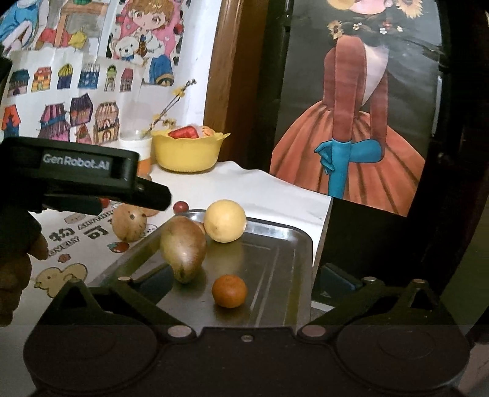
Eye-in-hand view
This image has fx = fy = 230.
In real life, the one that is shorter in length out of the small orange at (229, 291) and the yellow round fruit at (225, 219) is the small orange.
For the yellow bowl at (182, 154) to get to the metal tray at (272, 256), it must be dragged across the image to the right.
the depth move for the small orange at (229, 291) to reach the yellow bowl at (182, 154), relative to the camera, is farther
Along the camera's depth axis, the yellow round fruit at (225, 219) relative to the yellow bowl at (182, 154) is closer.
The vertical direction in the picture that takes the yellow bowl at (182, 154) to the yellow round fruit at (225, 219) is down.
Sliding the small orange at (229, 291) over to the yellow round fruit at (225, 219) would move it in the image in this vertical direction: up.
